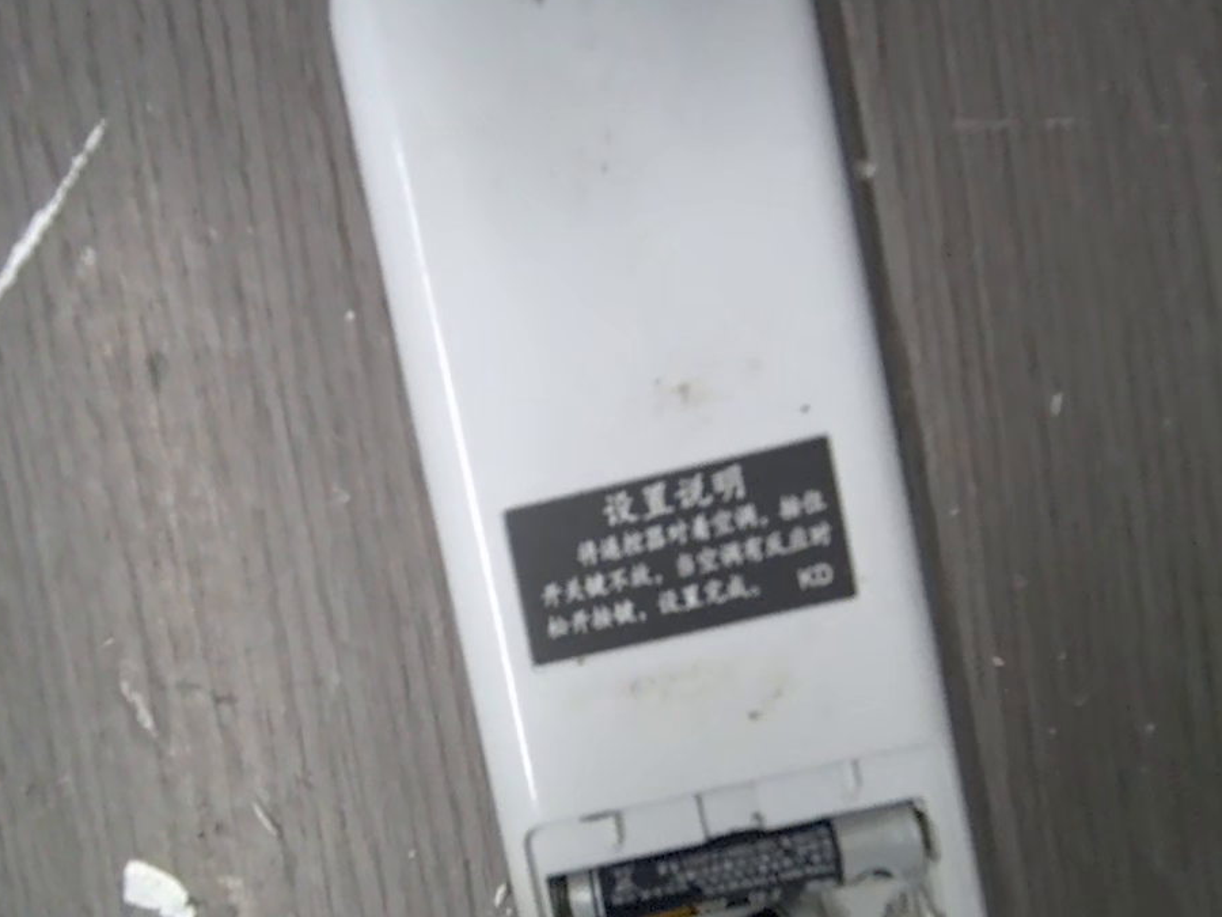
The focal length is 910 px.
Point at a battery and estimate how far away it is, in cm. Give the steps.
Pixel: (743, 872)
Edge pixels: (558, 906), (925, 837)
Apparent span = sqrt((925 - 558)**2 + (906 - 837)**2) = 373 px
Real span ~ 4.3 cm
Distance from the camera = focal length * real span / apparent span = 910 * 4.3 / 373 = 10.5 cm
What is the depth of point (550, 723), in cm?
10.3
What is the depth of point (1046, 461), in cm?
11.6
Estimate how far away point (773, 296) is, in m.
0.100
